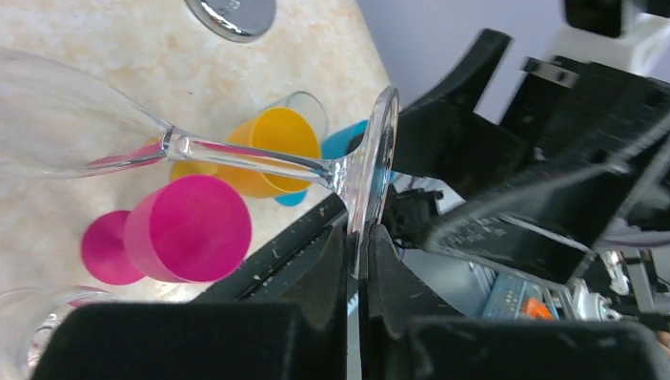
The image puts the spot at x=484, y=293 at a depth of 0.961 m.
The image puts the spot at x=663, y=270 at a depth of 0.837 m.
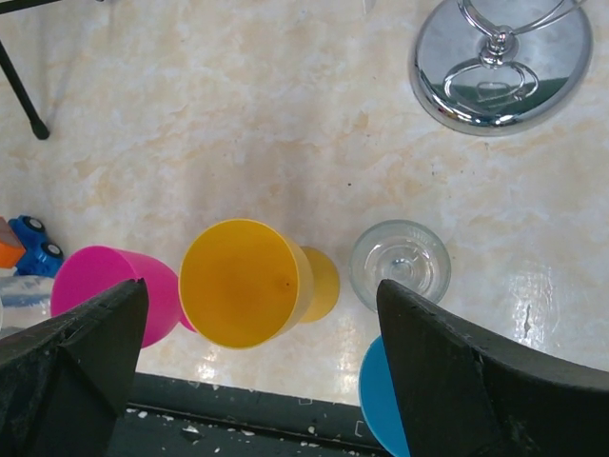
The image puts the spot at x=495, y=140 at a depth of 0.391 m.
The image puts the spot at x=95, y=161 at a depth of 0.503 m.
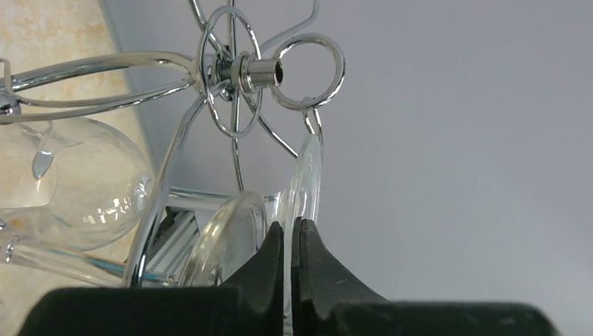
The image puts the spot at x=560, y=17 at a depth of 0.423 m.
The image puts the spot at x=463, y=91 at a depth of 0.487 m.
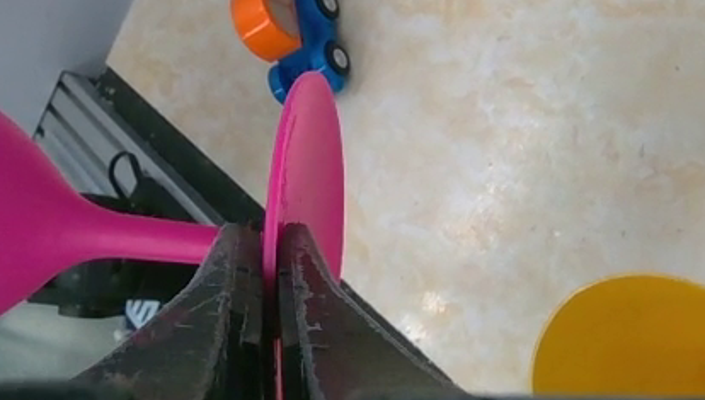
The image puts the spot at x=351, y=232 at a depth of 0.535 m.
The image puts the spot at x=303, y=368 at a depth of 0.080 m.
